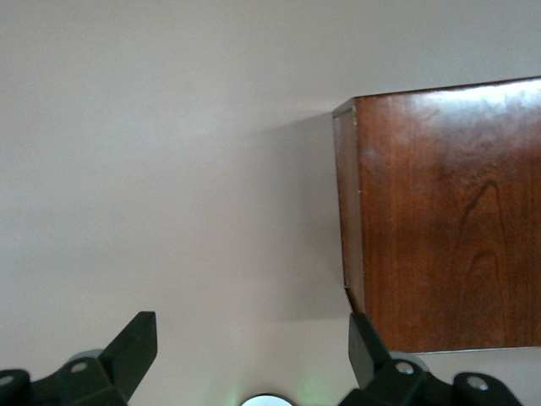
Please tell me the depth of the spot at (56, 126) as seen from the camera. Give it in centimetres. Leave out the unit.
62.6
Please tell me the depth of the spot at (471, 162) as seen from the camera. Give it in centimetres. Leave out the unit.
38.9
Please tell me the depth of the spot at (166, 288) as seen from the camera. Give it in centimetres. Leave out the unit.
67.7
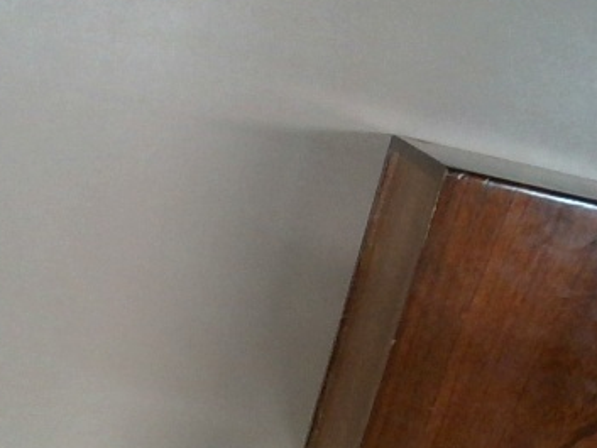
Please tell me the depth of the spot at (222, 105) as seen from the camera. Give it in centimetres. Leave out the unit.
59.7
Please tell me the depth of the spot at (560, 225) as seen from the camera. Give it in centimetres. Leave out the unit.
40.6
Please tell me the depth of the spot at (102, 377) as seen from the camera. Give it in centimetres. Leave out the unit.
65.2
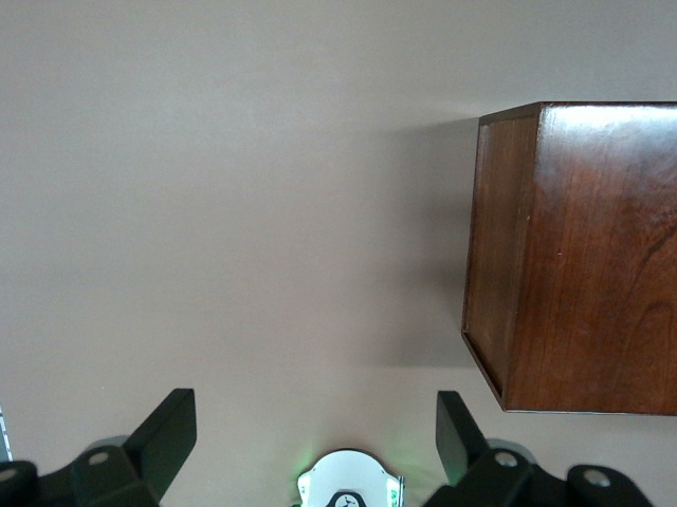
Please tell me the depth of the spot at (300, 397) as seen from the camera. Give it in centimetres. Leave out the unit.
72.7
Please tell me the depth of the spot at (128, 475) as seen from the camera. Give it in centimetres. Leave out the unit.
10.0
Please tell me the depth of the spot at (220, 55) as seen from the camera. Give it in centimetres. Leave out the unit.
59.2
